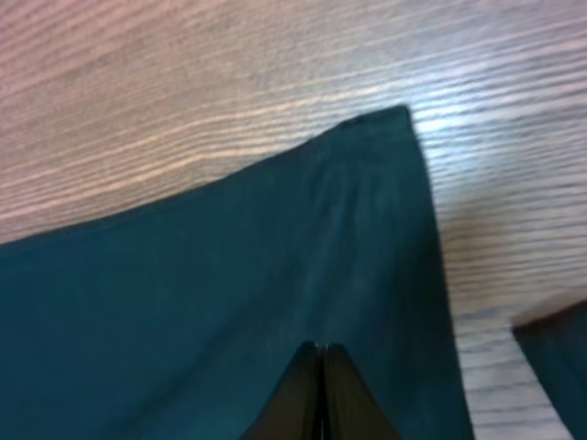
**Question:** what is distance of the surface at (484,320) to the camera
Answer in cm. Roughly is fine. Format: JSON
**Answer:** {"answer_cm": 19}

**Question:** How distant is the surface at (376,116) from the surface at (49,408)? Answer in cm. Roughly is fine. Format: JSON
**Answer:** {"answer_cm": 30}

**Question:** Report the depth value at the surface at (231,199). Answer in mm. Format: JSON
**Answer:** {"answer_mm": 231}

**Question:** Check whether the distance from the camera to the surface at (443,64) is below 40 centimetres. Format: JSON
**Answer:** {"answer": true}

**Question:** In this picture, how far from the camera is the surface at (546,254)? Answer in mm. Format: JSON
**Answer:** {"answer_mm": 177}

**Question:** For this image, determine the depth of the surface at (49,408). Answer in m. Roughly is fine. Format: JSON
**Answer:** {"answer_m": 0.29}

